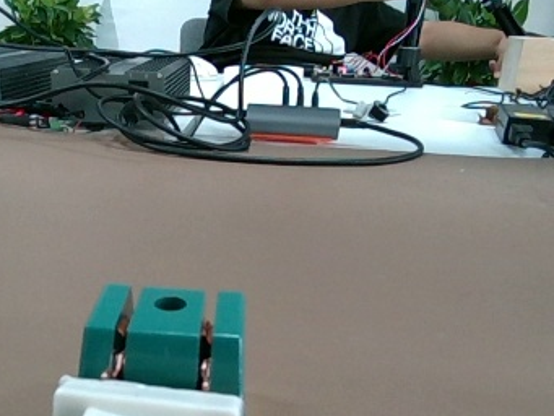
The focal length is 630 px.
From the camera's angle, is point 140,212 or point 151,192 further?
point 151,192

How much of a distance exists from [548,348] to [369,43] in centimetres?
185.5

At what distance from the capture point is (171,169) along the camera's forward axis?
49.4 cm

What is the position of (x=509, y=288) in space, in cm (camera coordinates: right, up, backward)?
(11.3, -4.0, -32.3)

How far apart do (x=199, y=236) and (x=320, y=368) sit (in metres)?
0.14

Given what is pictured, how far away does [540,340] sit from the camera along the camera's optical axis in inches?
10.79

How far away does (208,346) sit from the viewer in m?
0.17

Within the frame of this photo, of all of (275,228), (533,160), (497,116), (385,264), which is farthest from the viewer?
(497,116)

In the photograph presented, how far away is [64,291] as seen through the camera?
0.28 m

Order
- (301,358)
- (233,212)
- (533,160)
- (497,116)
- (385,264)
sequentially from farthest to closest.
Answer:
(497,116) > (533,160) > (233,212) > (385,264) > (301,358)

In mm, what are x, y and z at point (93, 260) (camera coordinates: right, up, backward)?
(-94, -27, -313)

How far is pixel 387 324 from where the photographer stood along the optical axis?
27.5cm

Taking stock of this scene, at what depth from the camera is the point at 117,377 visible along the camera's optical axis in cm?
15.3

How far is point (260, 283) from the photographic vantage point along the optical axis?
0.999ft

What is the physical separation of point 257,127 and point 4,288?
1.332 feet

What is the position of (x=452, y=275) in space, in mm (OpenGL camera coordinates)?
(88, -35, -334)

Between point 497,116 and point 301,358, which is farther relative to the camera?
point 497,116

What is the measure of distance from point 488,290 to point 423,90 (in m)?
0.92

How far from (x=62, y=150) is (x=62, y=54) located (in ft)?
1.04

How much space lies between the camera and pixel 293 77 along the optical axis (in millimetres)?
706

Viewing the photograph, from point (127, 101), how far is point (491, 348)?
0.46m

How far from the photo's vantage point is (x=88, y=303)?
10.59 inches

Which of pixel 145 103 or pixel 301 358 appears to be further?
pixel 145 103
